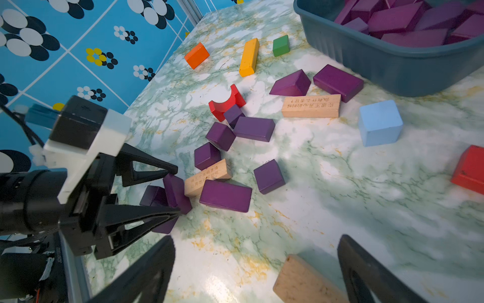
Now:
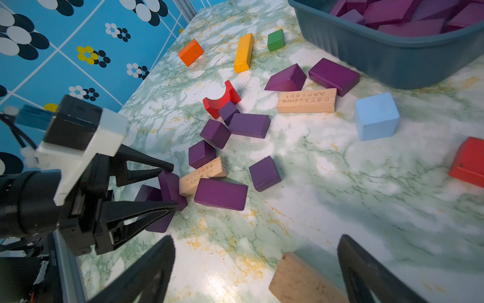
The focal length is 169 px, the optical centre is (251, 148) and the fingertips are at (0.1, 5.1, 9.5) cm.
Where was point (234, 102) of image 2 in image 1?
[239, 105]
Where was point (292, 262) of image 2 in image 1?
[296, 264]
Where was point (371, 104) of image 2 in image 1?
[375, 111]
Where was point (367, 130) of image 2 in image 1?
[371, 136]
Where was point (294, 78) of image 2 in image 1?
[299, 84]
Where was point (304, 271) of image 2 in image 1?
[308, 273]
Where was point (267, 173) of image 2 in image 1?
[271, 176]
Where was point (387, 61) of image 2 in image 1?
[391, 70]
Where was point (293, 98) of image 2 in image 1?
[297, 103]
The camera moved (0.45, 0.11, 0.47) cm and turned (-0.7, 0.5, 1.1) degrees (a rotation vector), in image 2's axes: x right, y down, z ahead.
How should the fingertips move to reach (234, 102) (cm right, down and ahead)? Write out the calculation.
Match in image 1: (239, 105)
Lens distortion: small
Without the rotation = (239, 105) rotated by (0.7, -0.5, -1.1) degrees = (237, 103)
Disparity in x = 237 - 234 = 3 px, too small to triangulate
Depth by eye: about 29.7 cm
Right of the camera: about -2.9 cm
Down from the camera: about -7.5 cm
From the fingertips = (right, down, depth) - fingertips = (-2.9, -7.5, 29.7) - (0.1, 5.1, 9.5) = (-3.0, -12.6, 20.2) cm
Between the fingers? no
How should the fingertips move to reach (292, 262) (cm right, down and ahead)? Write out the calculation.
Match in image 1: (296, 264)
Lens distortion: small
Without the rotation = (296, 264) rotated by (0.7, -0.5, -1.1) degrees = (296, 260)
Disparity in x = 296 - 292 = 4 px, too small to triangulate
Depth by eye: about 13.6 cm
Right of the camera: about 3.3 cm
Down from the camera: about 8.6 cm
From the fingertips = (right, down, depth) - fingertips = (3.3, 8.6, 13.6) - (0.1, 5.1, 9.5) = (3.2, 3.5, 4.1) cm
Between the fingers? no
